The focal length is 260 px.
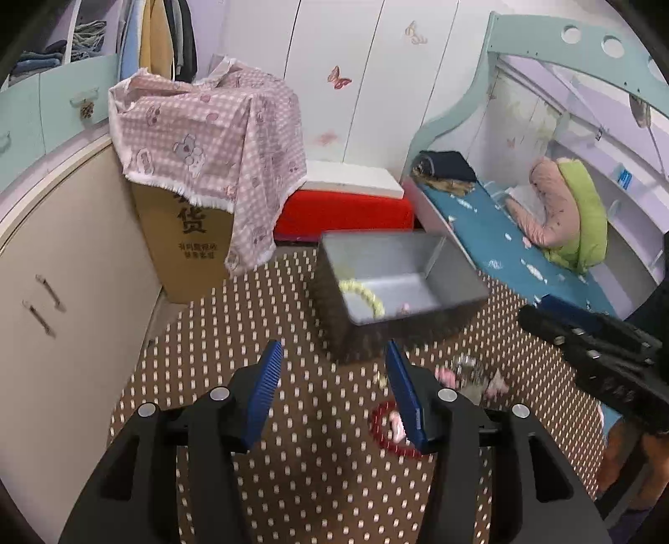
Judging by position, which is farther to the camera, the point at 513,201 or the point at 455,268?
the point at 513,201

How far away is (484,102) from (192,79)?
162.3 cm

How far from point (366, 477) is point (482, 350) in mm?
181

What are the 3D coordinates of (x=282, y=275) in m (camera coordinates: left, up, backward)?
(0.057, 0.006, -0.275)

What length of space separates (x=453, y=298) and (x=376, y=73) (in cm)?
134.1

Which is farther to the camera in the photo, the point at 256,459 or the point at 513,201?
the point at 513,201

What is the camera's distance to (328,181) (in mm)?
1170

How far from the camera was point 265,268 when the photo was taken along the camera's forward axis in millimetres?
277

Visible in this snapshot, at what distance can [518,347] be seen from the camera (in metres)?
0.253

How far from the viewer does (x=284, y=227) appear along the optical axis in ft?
4.119

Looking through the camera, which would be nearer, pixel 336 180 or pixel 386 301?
pixel 386 301

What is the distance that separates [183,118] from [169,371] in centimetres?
63.6

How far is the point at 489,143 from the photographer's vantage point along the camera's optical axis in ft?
4.339

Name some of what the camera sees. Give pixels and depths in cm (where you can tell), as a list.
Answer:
- grey metal tin (455, 301)
- brown polka-dot table (293, 481): 13.9 cm
- pale yellow bead bracelet (364, 295)
- red bead bracelet (384, 430)

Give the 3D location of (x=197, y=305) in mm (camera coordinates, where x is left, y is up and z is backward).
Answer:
(135, -24, -227)

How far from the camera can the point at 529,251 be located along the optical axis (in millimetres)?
1043

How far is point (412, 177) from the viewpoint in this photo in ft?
4.488

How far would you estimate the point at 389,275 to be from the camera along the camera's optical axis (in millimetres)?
292
